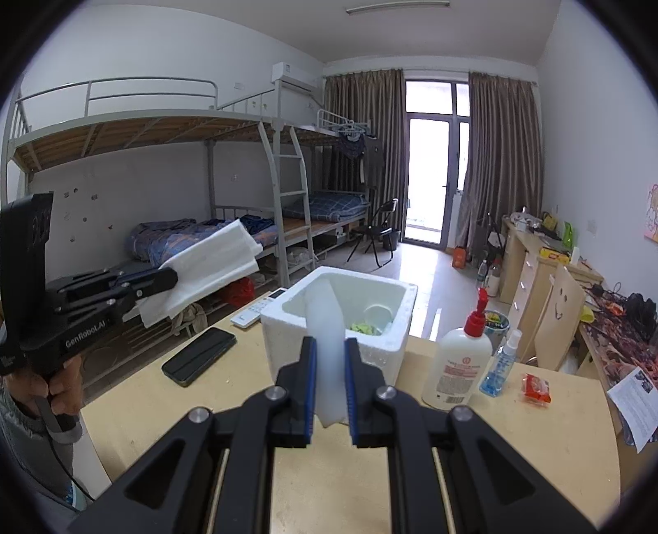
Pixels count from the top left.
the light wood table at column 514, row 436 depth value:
0.26 meters
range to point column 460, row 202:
3.01 meters
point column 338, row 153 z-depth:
3.62 meters
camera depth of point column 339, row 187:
3.80 meters
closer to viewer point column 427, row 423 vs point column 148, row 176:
point column 427, row 423
